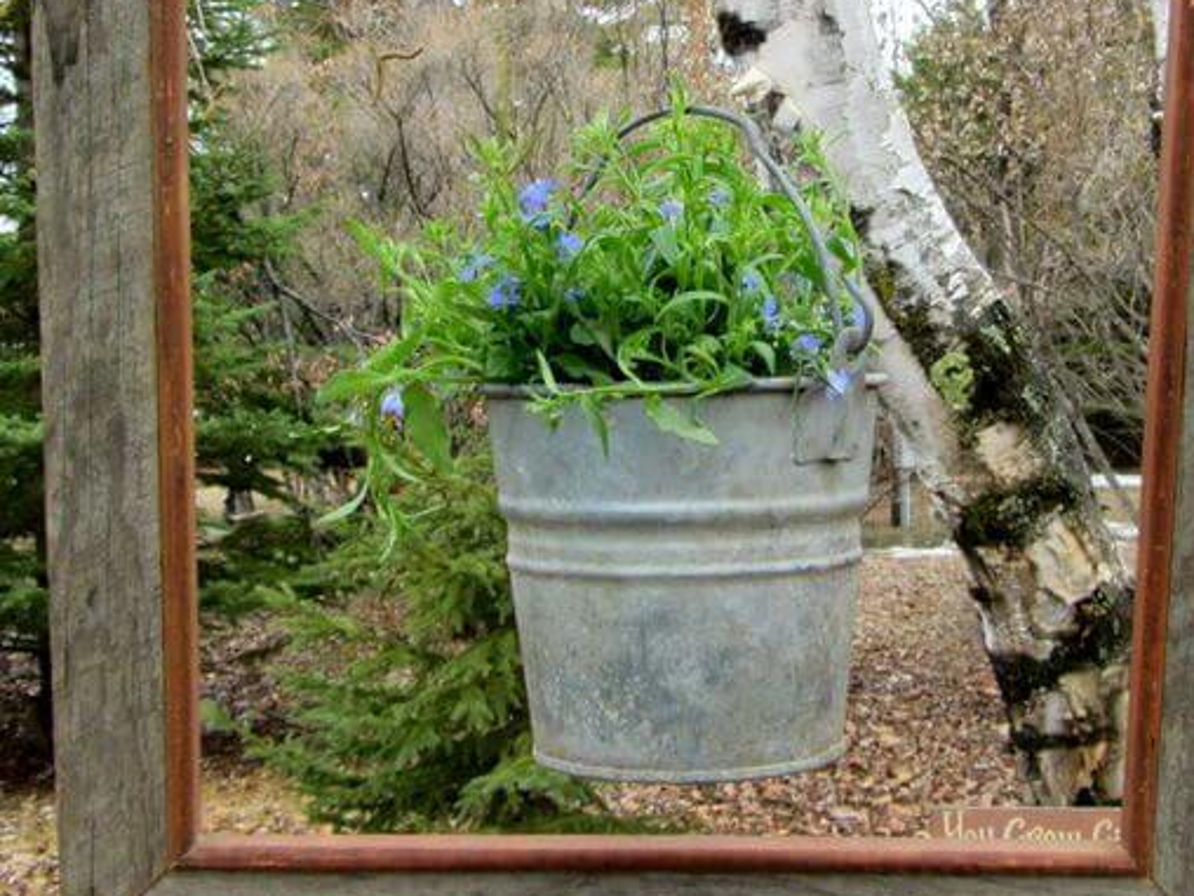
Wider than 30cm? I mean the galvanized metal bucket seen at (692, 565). no
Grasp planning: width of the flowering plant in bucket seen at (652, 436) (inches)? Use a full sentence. Width-wise, the flowering plant in bucket seen at (652, 436) comes in at 13.0in.
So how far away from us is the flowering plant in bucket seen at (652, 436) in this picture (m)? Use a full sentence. From the lens, the flowering plant in bucket seen at (652, 436) is about 1.404m away.
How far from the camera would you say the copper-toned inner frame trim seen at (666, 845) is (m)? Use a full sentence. The range from the camera to the copper-toned inner frame trim seen at (666, 845) is 1.487m.
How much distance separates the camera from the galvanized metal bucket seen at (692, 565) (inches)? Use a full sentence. In this image, the depth of the galvanized metal bucket seen at (692, 565) is roughly 55.5in.
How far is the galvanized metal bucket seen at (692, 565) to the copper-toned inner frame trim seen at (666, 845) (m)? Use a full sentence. The segment joining the galvanized metal bucket seen at (692, 565) and the copper-toned inner frame trim seen at (666, 845) has a length of 0.210m.
